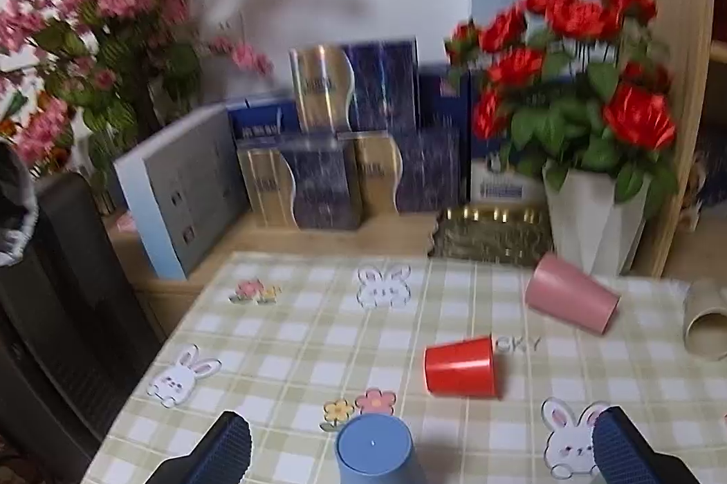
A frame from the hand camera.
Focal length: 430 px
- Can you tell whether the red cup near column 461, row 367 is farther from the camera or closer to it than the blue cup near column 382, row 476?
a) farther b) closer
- a
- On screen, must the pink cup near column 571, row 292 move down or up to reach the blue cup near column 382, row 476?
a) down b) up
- a
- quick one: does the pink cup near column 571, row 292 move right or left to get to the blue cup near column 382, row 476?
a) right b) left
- b
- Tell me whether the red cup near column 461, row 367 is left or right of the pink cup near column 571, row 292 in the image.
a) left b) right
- a
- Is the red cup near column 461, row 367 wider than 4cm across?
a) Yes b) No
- a
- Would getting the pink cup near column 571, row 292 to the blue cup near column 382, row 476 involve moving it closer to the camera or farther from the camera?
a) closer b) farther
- a
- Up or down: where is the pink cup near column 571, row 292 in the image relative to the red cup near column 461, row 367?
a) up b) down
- a
